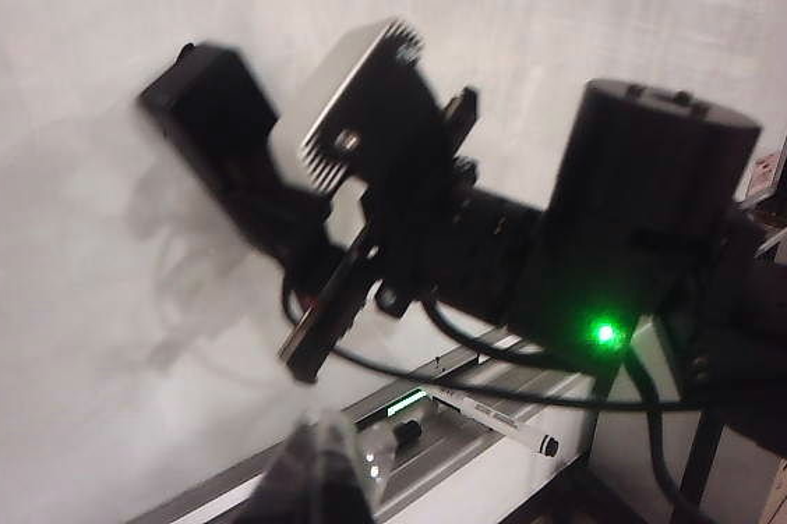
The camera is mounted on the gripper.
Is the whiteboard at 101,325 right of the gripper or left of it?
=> Left, I think.
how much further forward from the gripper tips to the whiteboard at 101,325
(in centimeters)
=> 19.6cm in the pointing direction.
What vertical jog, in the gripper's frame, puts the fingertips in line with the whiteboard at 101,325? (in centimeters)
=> Move 14.8cm down.
